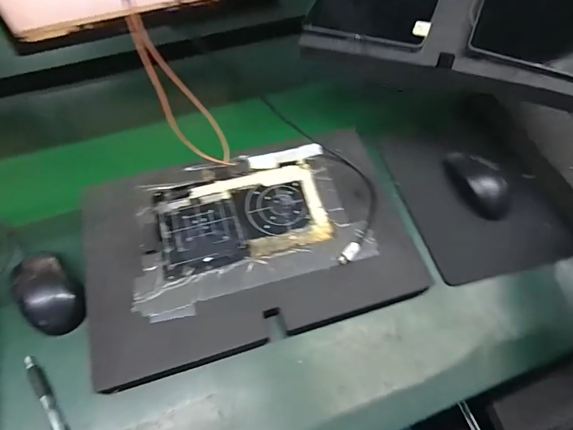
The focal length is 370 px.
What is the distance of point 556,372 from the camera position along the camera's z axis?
50.1 cm

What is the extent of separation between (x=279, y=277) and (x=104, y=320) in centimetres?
19.4

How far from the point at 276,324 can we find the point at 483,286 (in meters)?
0.269

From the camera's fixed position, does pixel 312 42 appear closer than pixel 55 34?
Yes

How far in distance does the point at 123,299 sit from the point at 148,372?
83mm

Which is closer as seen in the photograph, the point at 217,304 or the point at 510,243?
the point at 217,304

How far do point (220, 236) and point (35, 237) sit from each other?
261 millimetres

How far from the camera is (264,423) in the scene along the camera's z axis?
382mm

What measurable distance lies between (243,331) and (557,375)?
0.432 m

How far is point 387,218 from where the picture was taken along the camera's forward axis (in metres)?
0.492

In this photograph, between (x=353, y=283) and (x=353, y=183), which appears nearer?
(x=353, y=283)

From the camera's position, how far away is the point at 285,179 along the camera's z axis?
0.511 m

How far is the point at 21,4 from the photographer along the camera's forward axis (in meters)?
0.563

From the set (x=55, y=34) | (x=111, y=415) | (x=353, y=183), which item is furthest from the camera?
(x=55, y=34)

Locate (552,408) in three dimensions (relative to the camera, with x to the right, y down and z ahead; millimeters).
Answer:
(358, 260, 496)

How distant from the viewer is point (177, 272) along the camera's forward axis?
44.1cm

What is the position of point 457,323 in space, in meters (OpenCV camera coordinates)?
(0.206, 0.131, 0.448)

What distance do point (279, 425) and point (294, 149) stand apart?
0.345 metres

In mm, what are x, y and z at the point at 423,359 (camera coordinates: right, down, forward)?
(155, 164, 422)

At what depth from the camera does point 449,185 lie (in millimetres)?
541

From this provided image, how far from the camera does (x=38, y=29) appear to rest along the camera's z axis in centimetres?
60.2

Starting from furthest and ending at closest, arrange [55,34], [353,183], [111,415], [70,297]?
1. [55,34]
2. [353,183]
3. [70,297]
4. [111,415]

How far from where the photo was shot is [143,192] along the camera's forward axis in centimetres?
49.1
